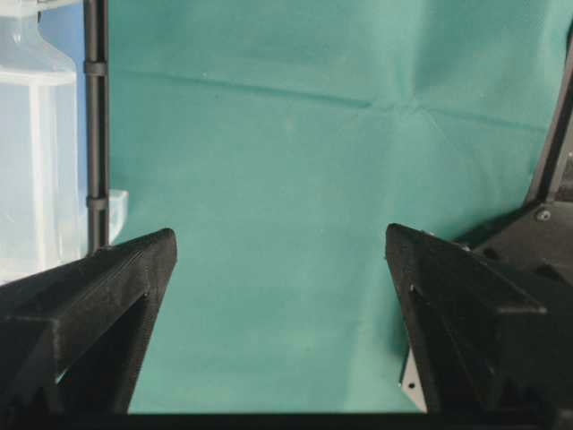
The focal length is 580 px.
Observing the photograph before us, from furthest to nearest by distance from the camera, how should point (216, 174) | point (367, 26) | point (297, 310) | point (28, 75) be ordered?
point (297, 310) → point (216, 174) → point (367, 26) → point (28, 75)

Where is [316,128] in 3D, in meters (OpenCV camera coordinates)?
(0.020, -0.057, 0.353)

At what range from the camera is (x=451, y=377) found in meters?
0.12

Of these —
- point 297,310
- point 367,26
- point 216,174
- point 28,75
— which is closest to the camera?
point 28,75

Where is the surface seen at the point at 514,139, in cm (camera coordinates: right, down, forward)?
(14.2, -5.1, 35.6)

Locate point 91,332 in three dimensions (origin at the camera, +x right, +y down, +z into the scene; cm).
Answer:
(-3.5, 2.0, 10.6)

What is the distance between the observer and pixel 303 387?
42.7 centimetres

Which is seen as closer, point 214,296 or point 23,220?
point 23,220

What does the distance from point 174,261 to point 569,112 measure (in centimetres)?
28.7

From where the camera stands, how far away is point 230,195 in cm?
36.9

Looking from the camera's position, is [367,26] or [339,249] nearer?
[367,26]

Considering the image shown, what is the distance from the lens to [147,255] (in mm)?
134

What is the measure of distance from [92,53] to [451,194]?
0.769 feet

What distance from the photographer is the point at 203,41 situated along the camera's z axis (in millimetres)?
333

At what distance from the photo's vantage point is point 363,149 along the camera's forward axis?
0.36 meters

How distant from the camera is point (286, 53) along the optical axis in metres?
0.34

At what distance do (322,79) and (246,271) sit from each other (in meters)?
0.14

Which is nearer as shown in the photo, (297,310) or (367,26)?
(367,26)

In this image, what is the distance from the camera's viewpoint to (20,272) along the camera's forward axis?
204 mm

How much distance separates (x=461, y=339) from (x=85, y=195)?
19.0 centimetres

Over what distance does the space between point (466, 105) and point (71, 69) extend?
241mm

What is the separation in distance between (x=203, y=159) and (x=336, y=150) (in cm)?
8.2

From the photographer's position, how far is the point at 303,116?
0.35 meters
